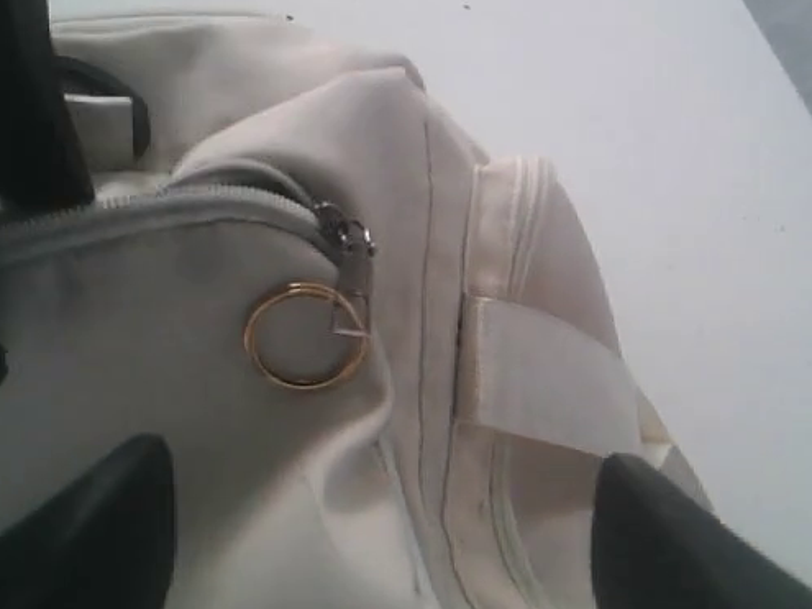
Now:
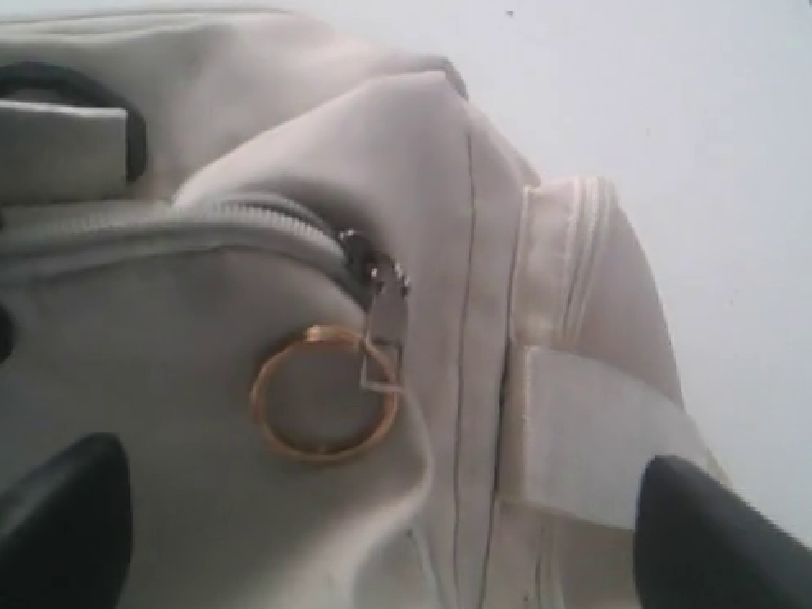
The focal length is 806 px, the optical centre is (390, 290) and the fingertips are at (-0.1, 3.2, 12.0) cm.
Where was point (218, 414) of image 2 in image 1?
[216, 355]
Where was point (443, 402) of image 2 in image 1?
[406, 342]
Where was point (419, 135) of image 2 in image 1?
[383, 121]
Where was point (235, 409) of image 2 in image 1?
[230, 350]
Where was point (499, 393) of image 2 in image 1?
[456, 336]
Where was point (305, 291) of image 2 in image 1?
[287, 253]
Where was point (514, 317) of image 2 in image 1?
[467, 274]
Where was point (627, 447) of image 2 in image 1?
[568, 383]
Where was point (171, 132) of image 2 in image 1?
[170, 115]
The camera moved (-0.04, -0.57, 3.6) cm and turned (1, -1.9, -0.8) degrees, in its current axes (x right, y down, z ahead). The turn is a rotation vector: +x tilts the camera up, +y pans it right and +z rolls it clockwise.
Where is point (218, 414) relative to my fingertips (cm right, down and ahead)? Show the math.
In image 1: (216, 355)
Lens distortion: small
With the camera's turn undone = (216, 355) rotated by (-1, 1.9, 0.8) degrees = (243, 366)
Shift in y = 366 - 414 = -48 px
Pixels from centre = 366 - 290 = 76 px
Depth = (focal length * move down - pixels from centre * move ahead) / shift = (806 * (-0.57) - 76 * 3.6) / (-48) = (-459.42 - 273.6) / (-48) = -733.02 / (-48) = 15.3 cm
Right of the camera = (x - centre x) * depth / focal length = (218 - 390) * 15.3 / 806 = -3.3 cm
Down from the camera = (y - centre y) * depth / focal length = (414 - 290) * 15.3 / 806 = 2.4 cm
From the fingertips = (right, down, depth) - fingertips = (-3.3, 2.4, 15.3) - (-0.1, 3.2, 12.0) = (-3.2, -0.8, 3.3) cm
Would closing now pinch that exact spot? no
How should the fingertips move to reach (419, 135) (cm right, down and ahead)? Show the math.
In image 1: (383, 121)
Lens distortion: small
With the camera's turn undone = (383, 121) rotated by (-1, 1.9, 0.8) degrees = (412, 136)
Shift in x = 412 - 419 = -7 px, too small to triangulate
Depth ~ 18.9 cm
Right of the camera = (x - centre x) * depth / focal length = (419 - 390) * 18.9 / 806 = 0.7 cm
Down from the camera = (y - centre y) * depth / focal length = (135 - 290) * 18.9 / 806 = -3.6 cm
From the fingertips = (right, down, depth) - fingertips = (0.7, -3.6, 18.9) - (-0.1, 3.2, 12.0) = (0.8, -6.8, 6.9) cm
Would closing now pinch that exact spot? no
